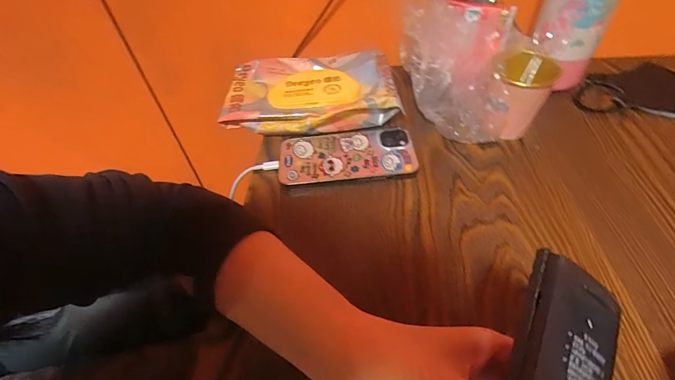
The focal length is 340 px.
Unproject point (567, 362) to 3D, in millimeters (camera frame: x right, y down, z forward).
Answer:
(87, 65, 129)

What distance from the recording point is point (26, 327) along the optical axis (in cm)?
47.8

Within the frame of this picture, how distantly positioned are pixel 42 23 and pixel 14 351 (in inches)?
20.75

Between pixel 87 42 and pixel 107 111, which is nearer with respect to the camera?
pixel 87 42

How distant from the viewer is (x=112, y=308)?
1.668 feet

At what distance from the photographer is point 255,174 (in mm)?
387

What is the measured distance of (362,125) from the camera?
41.3 centimetres

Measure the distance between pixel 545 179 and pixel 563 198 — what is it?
0.083 feet

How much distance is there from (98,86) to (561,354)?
814 millimetres

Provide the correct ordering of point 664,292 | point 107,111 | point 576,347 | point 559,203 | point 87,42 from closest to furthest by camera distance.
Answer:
point 576,347
point 664,292
point 559,203
point 87,42
point 107,111

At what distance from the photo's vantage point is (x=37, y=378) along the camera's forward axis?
476 millimetres

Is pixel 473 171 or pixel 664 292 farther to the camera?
pixel 473 171

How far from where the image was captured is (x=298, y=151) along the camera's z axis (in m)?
0.392

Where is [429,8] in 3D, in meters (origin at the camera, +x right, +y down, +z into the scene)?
(0.098, -0.192, 0.361)

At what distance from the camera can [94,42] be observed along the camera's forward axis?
0.586 metres

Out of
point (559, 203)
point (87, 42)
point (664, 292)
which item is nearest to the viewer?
point (664, 292)

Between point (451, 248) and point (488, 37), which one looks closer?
point (451, 248)

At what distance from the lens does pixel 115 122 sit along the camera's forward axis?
28.91 inches

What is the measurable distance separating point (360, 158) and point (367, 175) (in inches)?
0.99

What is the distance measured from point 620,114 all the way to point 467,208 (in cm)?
24.1

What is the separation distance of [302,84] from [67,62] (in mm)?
509

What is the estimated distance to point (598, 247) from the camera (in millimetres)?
288

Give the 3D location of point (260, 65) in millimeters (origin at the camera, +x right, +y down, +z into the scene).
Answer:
(-103, -167, 457)
